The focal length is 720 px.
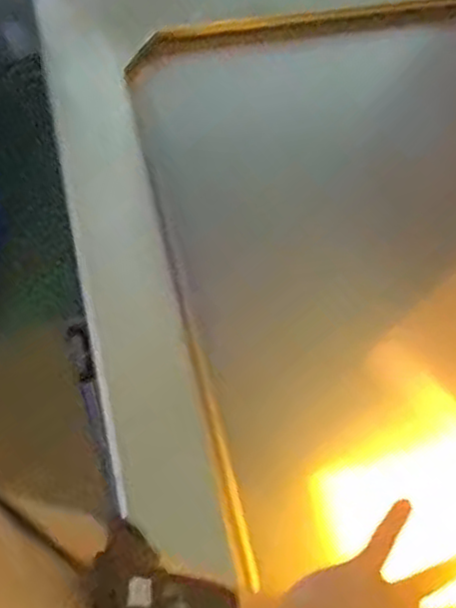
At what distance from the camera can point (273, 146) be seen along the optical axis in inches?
42.41

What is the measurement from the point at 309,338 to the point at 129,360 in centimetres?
60.0

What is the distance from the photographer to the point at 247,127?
1054mm

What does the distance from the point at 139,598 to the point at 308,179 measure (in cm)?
85.9

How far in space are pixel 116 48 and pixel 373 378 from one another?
0.634 m

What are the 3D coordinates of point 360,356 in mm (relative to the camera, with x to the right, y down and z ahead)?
(193, 75, 1155)

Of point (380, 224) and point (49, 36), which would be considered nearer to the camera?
point (49, 36)

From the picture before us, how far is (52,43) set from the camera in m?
0.760

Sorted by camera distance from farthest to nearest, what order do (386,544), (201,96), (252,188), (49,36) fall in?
(252,188) → (201,96) → (49,36) → (386,544)

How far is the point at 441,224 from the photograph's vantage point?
1.092 meters

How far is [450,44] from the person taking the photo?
0.979 metres

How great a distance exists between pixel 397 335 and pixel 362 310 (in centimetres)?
6.0

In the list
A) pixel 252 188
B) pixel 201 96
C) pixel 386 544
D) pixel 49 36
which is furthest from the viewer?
pixel 252 188

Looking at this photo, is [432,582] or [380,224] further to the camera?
[380,224]

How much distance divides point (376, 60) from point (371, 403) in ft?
1.640

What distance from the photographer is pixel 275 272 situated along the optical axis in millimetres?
1154

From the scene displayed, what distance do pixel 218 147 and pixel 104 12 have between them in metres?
0.339

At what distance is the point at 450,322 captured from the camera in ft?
3.681

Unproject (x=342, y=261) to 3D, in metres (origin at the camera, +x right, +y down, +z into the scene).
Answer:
(0.169, -0.069, 1.145)

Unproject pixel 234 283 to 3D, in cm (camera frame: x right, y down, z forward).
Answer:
(0.8, -3.6, 115.8)

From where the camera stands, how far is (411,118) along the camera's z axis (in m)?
1.039

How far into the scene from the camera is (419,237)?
3.633 feet

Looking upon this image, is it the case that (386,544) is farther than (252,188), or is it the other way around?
(252,188)
